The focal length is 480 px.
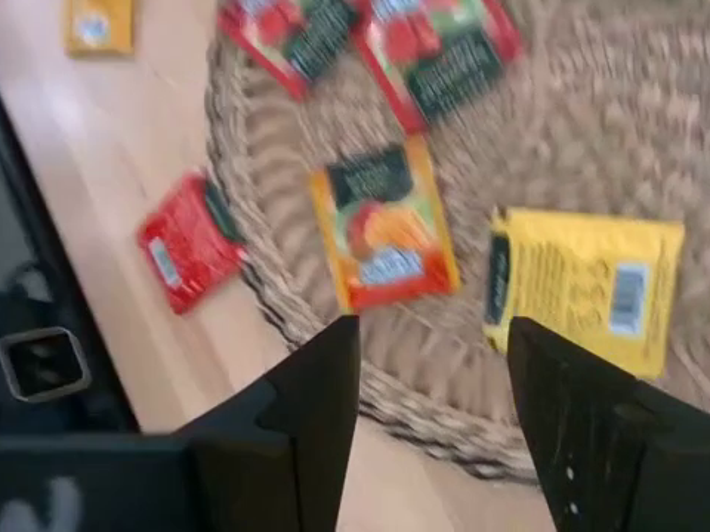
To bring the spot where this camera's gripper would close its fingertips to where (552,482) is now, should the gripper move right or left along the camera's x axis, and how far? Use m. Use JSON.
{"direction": "right", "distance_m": 0.017}

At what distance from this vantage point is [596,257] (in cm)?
19.2

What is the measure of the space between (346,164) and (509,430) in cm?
15.0

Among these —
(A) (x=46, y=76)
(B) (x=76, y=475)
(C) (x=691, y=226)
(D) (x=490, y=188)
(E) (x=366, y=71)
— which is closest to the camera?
(B) (x=76, y=475)

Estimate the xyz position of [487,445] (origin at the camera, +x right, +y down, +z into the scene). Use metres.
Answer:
(0.062, 0.083, 0.219)

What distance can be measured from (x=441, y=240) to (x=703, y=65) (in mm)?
125

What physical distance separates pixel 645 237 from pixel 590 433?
0.143m

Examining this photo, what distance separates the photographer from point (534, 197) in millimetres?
207

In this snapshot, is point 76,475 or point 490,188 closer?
point 76,475

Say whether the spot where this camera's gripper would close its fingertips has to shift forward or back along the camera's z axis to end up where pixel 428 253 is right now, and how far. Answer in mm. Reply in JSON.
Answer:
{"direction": "forward", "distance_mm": 117}

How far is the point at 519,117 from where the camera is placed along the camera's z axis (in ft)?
0.683

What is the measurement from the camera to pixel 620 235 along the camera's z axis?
0.188 meters

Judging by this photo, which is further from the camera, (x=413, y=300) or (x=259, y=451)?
(x=413, y=300)

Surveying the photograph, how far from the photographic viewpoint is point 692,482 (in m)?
0.050

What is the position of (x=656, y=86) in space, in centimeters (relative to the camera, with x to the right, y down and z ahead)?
(12.2, -7.3, 18.3)

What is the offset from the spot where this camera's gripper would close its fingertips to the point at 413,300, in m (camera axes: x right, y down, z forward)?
(0.010, -0.001, 0.126)

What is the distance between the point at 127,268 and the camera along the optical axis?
1.108ft

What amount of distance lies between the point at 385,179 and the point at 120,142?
0.666 ft

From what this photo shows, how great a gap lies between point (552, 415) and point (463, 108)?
17.0cm

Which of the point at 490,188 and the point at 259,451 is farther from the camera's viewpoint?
the point at 490,188

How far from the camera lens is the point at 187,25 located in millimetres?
299

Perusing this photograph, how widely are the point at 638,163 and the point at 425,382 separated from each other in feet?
0.447

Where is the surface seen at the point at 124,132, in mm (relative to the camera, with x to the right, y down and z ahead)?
(-152, -89, 330)

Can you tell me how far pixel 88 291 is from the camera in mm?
358

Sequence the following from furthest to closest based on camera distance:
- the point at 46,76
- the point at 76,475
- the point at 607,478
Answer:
1. the point at 46,76
2. the point at 607,478
3. the point at 76,475

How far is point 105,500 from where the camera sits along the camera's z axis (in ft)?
0.121

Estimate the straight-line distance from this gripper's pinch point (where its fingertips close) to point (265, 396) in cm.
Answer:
5.0
